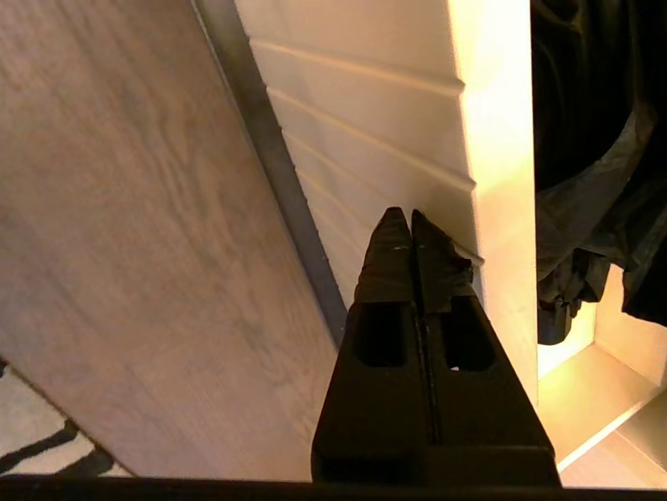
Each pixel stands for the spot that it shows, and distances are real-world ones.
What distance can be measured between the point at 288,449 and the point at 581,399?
1.697ft

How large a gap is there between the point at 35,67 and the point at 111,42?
6.6 cm

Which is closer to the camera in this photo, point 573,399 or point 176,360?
point 573,399

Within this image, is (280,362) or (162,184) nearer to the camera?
(162,184)

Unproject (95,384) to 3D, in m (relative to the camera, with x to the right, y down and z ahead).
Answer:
(-0.275, 0.156, 0.538)

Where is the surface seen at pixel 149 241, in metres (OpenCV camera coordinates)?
(-0.204, -0.010, 0.516)

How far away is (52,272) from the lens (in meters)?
0.476

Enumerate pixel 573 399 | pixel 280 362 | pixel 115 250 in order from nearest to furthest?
pixel 573 399 → pixel 115 250 → pixel 280 362

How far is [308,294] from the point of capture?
643 millimetres

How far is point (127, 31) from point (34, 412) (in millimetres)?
415

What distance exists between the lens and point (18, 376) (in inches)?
19.38

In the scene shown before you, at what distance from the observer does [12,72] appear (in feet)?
1.329

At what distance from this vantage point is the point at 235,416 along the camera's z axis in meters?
0.662

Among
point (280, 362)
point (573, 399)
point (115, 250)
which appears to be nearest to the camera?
point (573, 399)

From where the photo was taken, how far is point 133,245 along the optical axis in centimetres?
51.0

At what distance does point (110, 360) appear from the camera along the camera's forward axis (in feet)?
1.757

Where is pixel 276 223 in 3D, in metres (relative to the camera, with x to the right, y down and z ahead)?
(-0.071, -0.035, 0.577)

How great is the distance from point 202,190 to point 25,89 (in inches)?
7.04

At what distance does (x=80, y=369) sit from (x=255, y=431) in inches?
10.94

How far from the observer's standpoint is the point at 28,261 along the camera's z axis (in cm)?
46.1

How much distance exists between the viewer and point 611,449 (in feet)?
1.140

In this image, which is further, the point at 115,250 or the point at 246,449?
the point at 246,449

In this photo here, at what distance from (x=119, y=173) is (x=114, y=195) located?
0.077 ft
